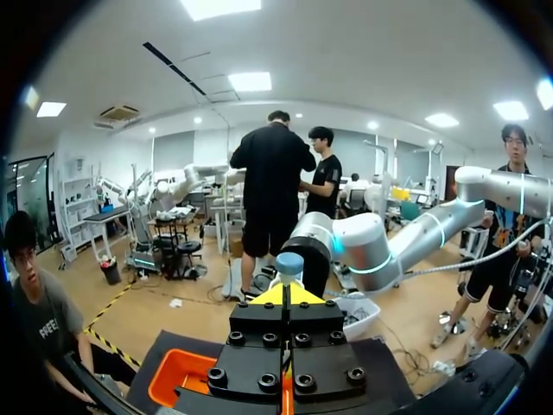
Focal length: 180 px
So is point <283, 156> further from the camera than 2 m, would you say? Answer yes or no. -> no
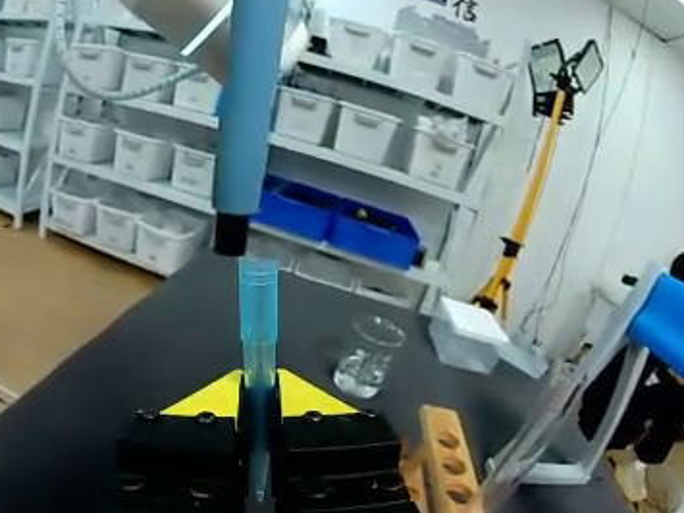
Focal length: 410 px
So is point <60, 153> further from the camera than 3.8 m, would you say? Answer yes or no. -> no
